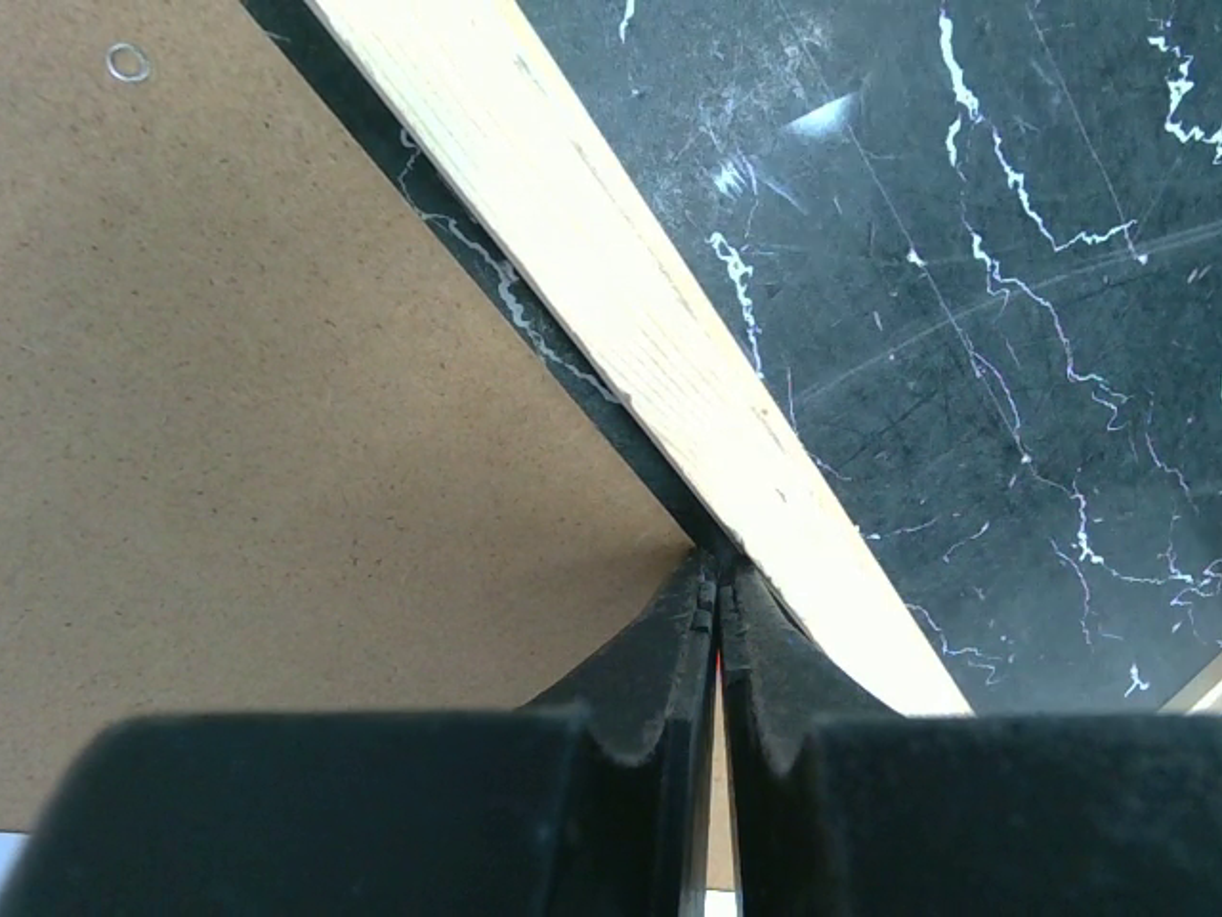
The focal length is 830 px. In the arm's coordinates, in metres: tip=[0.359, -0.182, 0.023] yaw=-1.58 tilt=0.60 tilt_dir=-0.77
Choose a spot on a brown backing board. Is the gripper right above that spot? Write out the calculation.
Brown backing board: pixel (222, 383)
Spot straight below the gripper: (714, 564)
Offset right in the picture ≈ -0.067 m
Offset up in the picture ≈ 0.045 m
Picture right, in the arm's axes = (cos(yaw), sin(yaw)) = (cos(-1.58), sin(-1.58)) = (-0.009, -1.000)
Picture up, in the arm's axes = (-sin(yaw), cos(yaw)) = (1.000, -0.009)
Move = offset right × picture right + offset up × picture up = -0.067 × (-0.009, -1.000) + 0.045 × (1.000, -0.009) = (0.046, 0.067) m
New position = tip + move = (0.359, -0.182) + (0.046, 0.067) = (0.405, -0.115) m
Length of the move = √(0.046² + 0.067²) = 0.081 m
Lined up (within 0.02 m)? 0.081 ≥ 0.02, so no
